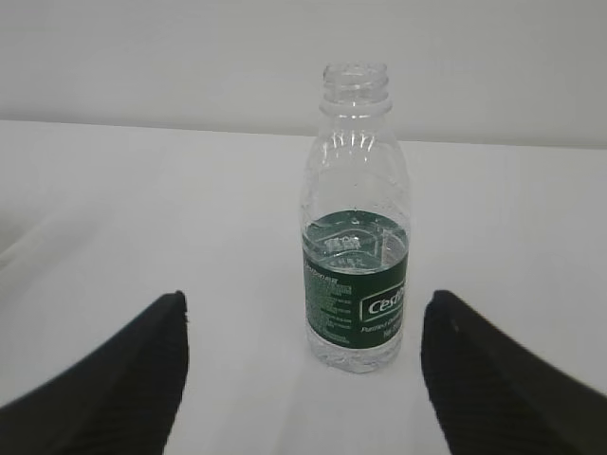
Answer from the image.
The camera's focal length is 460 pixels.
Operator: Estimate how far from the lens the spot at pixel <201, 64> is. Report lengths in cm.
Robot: 56 centimeters
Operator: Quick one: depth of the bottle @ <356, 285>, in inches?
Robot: 10 inches
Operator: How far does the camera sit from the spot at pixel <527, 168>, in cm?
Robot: 49 centimeters
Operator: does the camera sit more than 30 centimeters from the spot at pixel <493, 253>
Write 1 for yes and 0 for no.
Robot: 1
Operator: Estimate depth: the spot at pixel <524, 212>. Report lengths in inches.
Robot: 17 inches
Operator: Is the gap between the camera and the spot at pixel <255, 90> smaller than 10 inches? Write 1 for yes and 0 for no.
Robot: 0
